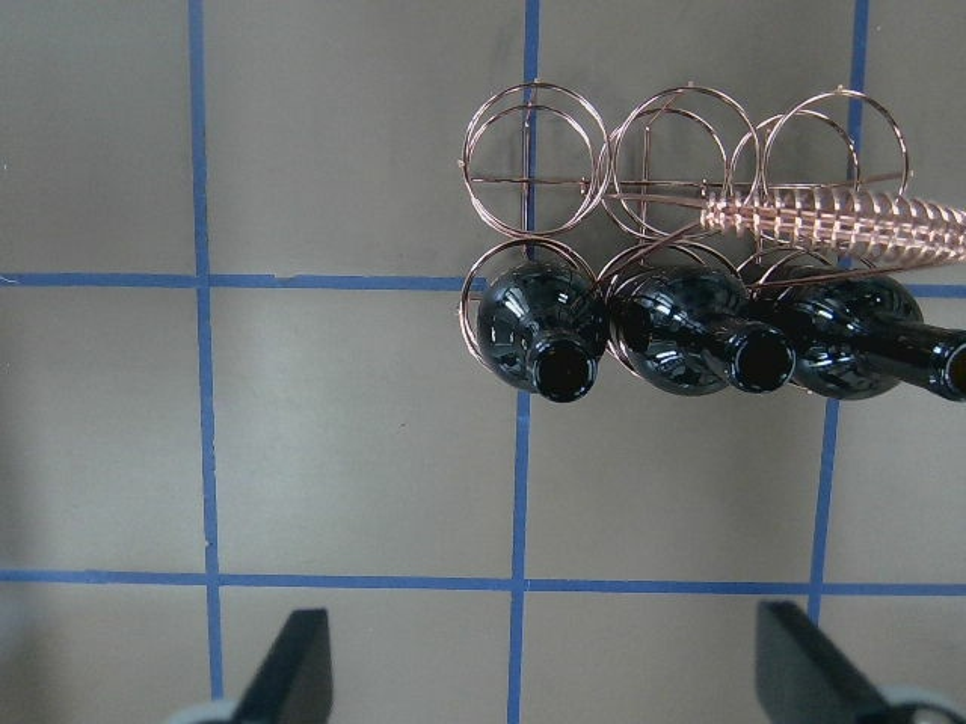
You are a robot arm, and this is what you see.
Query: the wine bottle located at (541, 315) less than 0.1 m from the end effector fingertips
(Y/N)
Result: N
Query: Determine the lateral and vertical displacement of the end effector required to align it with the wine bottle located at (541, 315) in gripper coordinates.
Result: 0.015 m right / 0.059 m up
